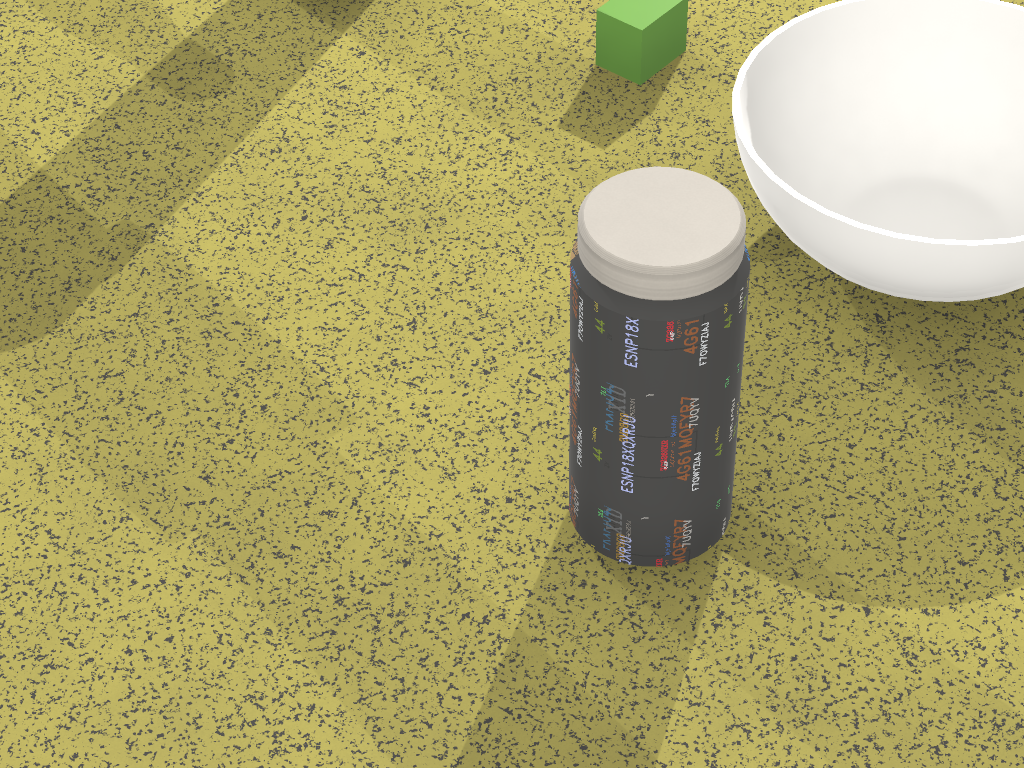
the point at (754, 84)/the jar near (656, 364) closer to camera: The jar near (656, 364)
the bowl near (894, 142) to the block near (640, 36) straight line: 128 mm
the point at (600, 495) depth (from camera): 810 mm
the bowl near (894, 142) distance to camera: 1001 mm
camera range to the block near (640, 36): 1033 mm
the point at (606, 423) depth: 783 mm
